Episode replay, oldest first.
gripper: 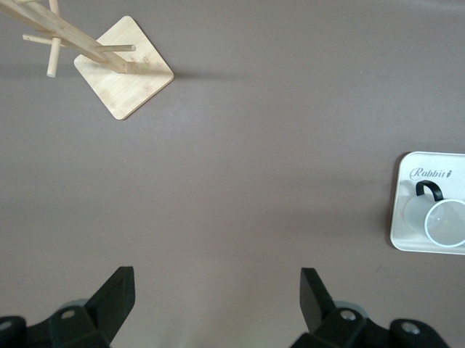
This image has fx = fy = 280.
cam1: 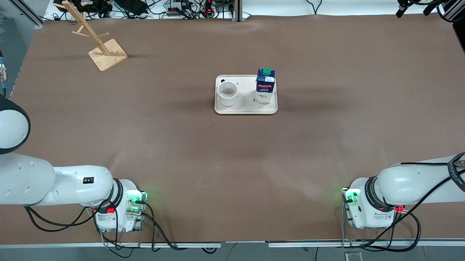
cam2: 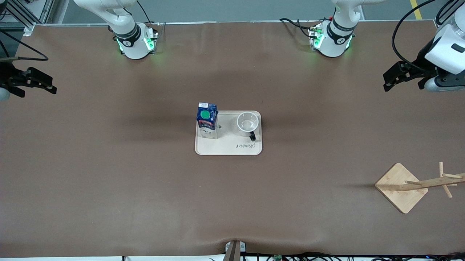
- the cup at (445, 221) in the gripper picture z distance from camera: 57.0 centimetres
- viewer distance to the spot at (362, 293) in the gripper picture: 64.8 centimetres
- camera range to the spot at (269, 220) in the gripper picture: 63.6 centimetres
